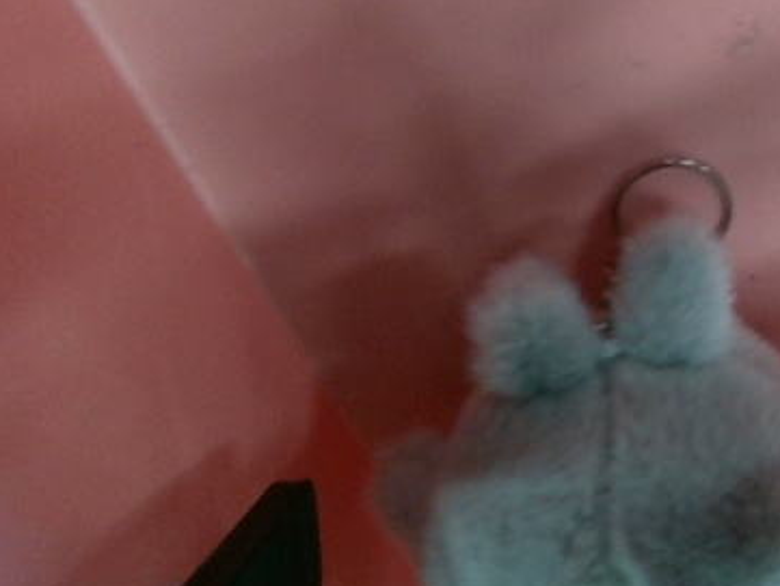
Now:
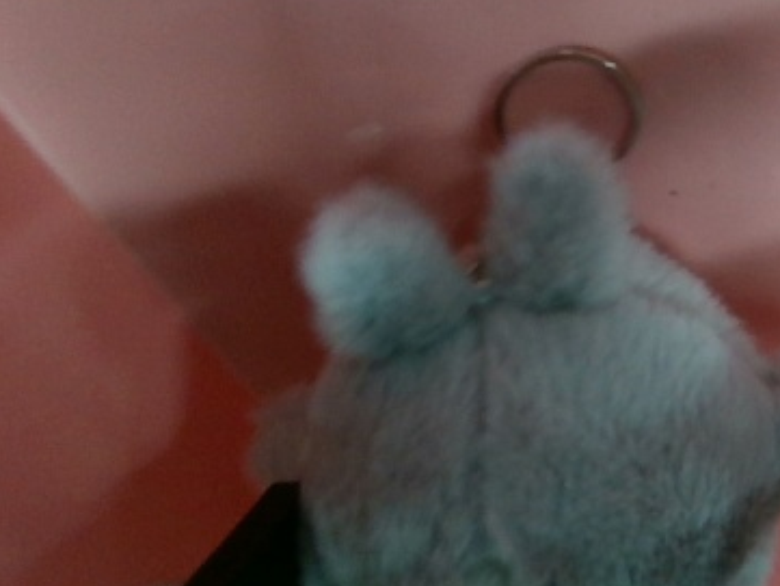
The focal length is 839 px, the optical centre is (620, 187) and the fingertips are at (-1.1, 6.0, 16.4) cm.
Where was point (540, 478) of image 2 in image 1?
[656, 502]
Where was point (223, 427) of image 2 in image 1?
[340, 466]
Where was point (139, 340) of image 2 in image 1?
[284, 390]
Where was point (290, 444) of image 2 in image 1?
[416, 478]
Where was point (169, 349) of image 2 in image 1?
[304, 399]
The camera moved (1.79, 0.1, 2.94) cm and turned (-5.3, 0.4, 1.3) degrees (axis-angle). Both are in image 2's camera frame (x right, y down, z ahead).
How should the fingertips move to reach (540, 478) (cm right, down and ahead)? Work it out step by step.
Same point in image 1: (656, 502)
Lens distortion: small
Without the rotation = (656, 502) rotated by (5.3, -0.4, -1.3) degrees = (655, 415)
Shift in x = 655 - 540 = 115 px
Pixels from centre = 655 - 620 = 35 px
Depth = (focal length × move right - pixels from centre × move ahead) / shift = (839 × 1.79 - 35 × 2.94) / 115 = (1501.81 - 102.9) / 115 = 1398.91 / 115 = 12.2 cm
Right of the camera = (x - centre x) × depth / focal length = (540 - 620) × 12.2 / 839 = -1.2 cm
Down from the camera = (y - centre y) × depth / focal length = (478 - 187) × 12.2 / 839 = 4.2 cm
From the fingertips = (right, down, depth) - fingertips = (-1.2, 4.2, 12.2) - (-1.1, 6.0, 16.4) = (-0.1, -1.8, -4.2) cm
Between the fingers? no
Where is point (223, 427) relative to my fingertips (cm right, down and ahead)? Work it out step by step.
Same point in image 1: (340, 466)
Lens distortion: small
Without the rotation = (340, 466) rotated by (5.3, -0.4, -1.3) degrees = (346, 389)
Shift in x = 346 - 223 = 123 px
Pixels from centre = 346 - 620 = -274 px
Depth = (focal length × move right - pixels from centre × move ahead) / shift = (839 × 1.79 - (-274) × 2.94) / 123 = (1501.81 - (-805.56)) / 123 = 2307.37 / 123 = 18.8 cm
Right of the camera = (x - centre x) × depth / focal length = (223 - 620) × 18.8 / 839 = -8.9 cm
Down from the camera = (y - centre y) × depth / focal length = (427 - 187) × 18.8 / 839 = 5.4 cm
From the fingertips = (right, down, depth) - fingertips = (-8.9, 5.4, 18.8) - (-1.1, 6.0, 16.4) = (-7.8, -0.6, 2.4) cm
Between the fingers? no
